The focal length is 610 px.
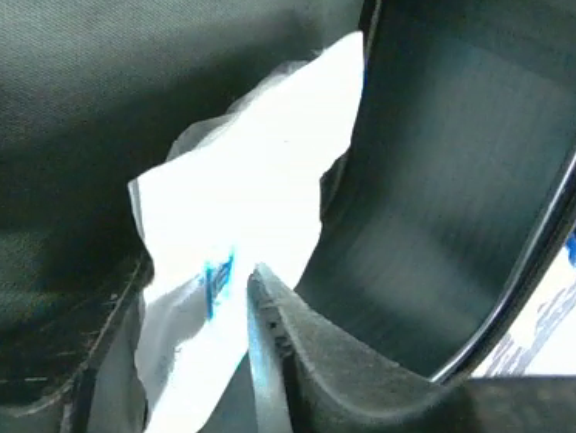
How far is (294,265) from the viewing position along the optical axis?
0.193 m

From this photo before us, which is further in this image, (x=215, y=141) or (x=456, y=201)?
(x=456, y=201)

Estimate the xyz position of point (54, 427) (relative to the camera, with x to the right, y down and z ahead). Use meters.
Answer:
(-0.021, 0.019, 0.054)

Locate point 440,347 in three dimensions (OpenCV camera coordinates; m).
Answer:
(0.048, 0.041, 0.202)

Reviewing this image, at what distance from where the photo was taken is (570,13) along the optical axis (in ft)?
0.505

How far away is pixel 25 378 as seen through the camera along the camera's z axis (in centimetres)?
7.3

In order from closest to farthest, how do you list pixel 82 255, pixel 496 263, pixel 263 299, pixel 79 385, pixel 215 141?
1. pixel 79 385
2. pixel 263 299
3. pixel 215 141
4. pixel 82 255
5. pixel 496 263

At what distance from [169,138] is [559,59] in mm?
103

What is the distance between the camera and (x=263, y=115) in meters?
0.147

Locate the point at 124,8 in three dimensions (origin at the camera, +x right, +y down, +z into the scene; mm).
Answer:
(-38, -49, 137)

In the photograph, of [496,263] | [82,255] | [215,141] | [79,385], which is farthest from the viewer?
[496,263]

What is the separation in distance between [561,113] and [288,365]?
0.381 ft

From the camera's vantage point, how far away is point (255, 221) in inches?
6.32

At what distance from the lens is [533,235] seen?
0.601ft

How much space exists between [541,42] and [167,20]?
0.095 metres

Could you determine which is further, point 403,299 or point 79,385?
point 403,299

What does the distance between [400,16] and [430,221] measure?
0.066m

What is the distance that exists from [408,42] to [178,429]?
0.432ft

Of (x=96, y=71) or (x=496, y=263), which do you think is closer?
(x=96, y=71)

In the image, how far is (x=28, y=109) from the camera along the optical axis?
0.443 feet

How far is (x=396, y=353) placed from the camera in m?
0.200

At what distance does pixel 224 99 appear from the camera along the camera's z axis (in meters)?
0.176

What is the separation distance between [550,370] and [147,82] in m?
0.750
